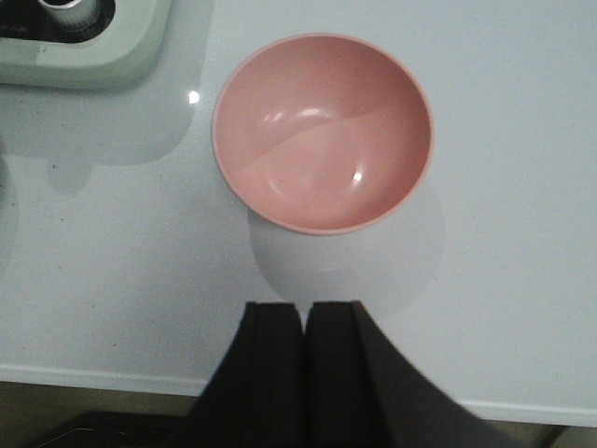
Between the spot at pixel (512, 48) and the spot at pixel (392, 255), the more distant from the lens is the spot at pixel (512, 48).
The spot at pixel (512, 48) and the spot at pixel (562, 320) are 8.3 inches apart.
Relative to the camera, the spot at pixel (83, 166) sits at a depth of 13.1 inches.
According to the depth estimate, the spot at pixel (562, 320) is 12.0 inches from the camera.
